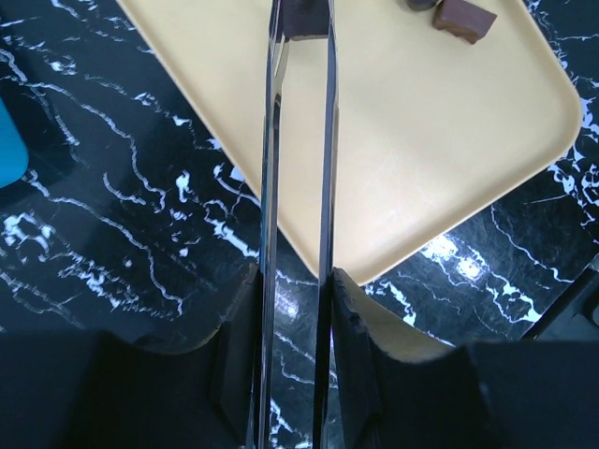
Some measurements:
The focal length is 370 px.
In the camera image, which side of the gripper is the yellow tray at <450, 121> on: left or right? right
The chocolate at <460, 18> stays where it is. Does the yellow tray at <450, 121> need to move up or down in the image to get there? up
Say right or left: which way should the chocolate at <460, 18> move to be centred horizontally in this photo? left
